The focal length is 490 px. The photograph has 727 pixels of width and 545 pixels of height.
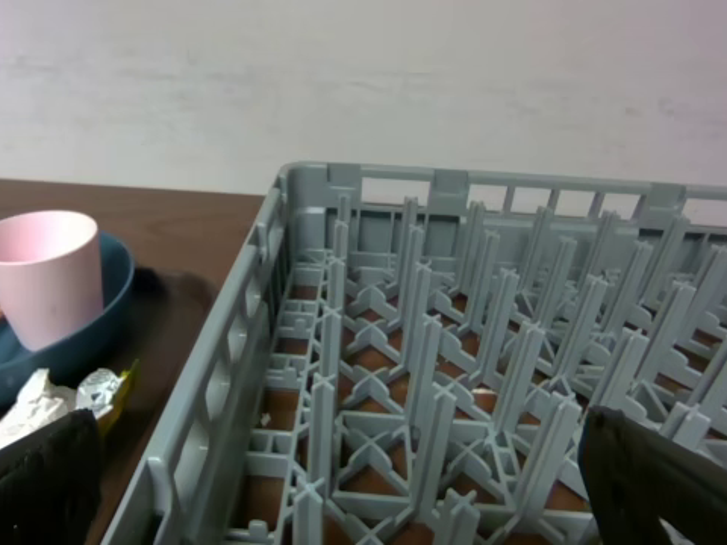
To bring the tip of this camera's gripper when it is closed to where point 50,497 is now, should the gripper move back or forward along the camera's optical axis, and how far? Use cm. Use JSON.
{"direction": "back", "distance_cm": 1.8}

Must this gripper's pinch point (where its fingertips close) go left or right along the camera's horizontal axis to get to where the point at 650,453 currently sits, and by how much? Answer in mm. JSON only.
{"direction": "right", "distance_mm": 51}

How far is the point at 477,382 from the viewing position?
0.340m

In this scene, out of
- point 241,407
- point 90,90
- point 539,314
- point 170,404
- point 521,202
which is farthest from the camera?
point 90,90

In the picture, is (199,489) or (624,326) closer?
(199,489)

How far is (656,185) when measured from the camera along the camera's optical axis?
397mm

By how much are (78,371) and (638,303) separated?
1.423ft

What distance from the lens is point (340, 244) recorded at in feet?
1.343

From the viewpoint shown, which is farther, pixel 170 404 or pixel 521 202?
pixel 521 202

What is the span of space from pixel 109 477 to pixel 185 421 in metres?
0.122

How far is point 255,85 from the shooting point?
1.749 ft

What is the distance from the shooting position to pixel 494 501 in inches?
10.32

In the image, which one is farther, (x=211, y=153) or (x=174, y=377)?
(x=211, y=153)

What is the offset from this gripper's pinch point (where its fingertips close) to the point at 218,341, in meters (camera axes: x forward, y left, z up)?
(0.126, 0.059, 0.003)

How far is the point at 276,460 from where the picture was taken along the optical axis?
0.876 ft

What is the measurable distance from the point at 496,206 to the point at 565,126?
0.498 ft

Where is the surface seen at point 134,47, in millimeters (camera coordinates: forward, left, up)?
(517, 251, 246)

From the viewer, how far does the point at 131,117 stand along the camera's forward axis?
555mm

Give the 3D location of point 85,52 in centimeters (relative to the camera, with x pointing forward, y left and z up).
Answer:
(52.0, 30.8, 24.4)

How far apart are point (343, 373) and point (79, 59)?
1.552ft

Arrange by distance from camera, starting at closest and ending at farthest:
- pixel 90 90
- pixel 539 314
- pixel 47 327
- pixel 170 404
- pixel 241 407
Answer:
pixel 170 404, pixel 241 407, pixel 47 327, pixel 539 314, pixel 90 90

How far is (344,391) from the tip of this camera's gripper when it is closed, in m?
0.229

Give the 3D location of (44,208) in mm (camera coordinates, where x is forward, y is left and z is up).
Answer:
(535, 365, 74)

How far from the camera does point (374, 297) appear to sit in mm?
404

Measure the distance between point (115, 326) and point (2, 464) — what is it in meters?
0.294

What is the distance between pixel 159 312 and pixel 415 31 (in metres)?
0.372

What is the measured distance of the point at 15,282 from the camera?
28.2 centimetres
